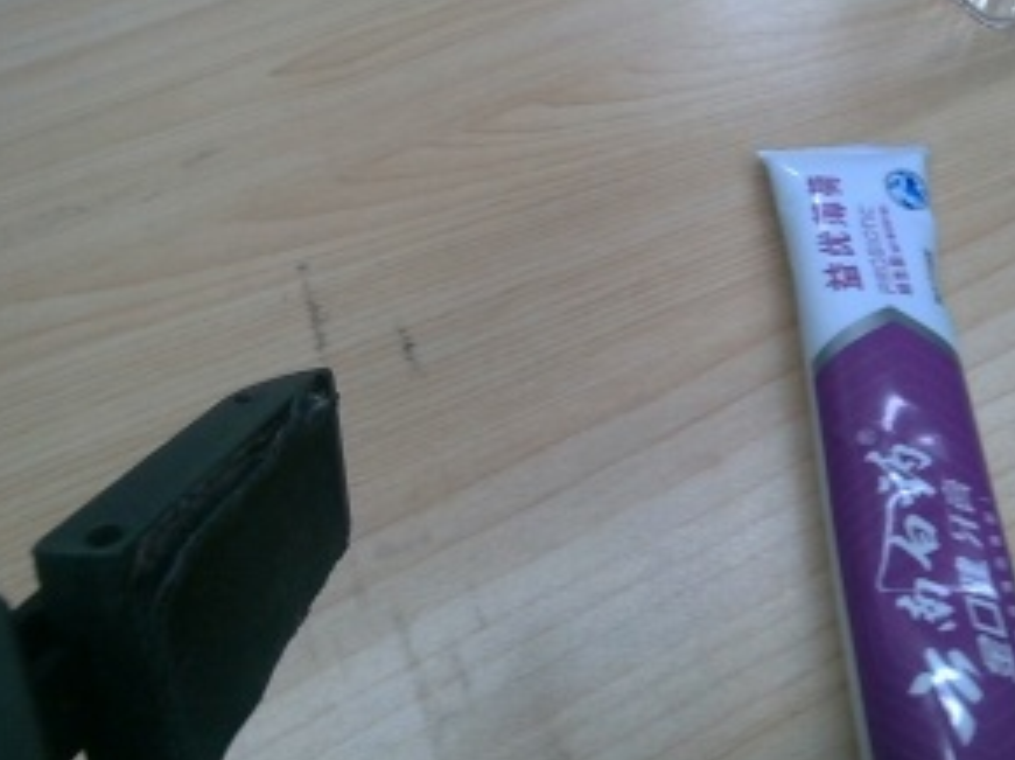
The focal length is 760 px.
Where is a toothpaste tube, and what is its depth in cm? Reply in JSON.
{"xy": [946, 698], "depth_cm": 12.6}
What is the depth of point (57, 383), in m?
0.19
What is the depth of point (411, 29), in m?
0.25
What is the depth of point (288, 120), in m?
0.23
